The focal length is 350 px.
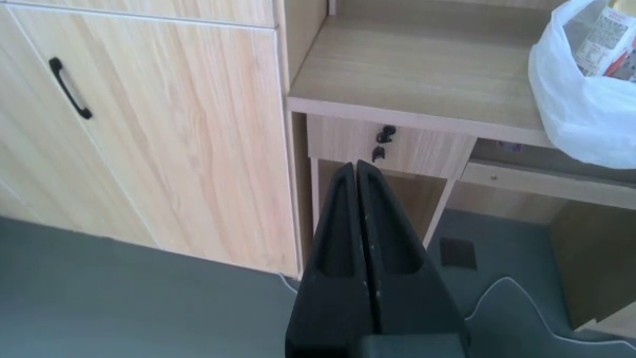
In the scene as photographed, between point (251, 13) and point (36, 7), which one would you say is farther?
point (36, 7)

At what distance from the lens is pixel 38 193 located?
3.197 feet

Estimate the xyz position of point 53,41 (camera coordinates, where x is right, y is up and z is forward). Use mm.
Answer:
(-449, 233, 584)

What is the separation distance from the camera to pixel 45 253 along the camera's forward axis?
3.677 ft

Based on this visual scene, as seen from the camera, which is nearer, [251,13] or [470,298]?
[251,13]

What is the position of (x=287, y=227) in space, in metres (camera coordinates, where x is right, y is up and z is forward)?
(-0.075, -0.121, 0.845)

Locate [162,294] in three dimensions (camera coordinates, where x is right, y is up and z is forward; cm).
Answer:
(-47.6, -35.3, 103.8)

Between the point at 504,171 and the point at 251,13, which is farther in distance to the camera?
the point at 504,171

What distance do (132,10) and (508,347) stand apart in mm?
1206

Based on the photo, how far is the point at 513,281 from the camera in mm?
1092

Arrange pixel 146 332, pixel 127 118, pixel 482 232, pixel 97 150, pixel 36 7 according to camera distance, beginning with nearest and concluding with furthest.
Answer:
pixel 36 7
pixel 127 118
pixel 97 150
pixel 146 332
pixel 482 232

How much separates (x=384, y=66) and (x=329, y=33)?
0.155m

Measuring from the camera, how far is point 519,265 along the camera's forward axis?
1124 mm

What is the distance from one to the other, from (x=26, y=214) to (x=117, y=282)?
37.6cm

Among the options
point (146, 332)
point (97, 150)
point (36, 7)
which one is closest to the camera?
point (36, 7)

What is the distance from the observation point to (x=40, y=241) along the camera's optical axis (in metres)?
1.152

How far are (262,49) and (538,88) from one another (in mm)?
434

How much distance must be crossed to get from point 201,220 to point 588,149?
812mm

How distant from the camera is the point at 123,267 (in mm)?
1092

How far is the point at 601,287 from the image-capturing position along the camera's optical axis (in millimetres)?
909

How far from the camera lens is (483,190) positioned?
1.176 meters

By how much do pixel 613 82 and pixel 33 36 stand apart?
894 mm

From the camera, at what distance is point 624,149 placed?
465 mm
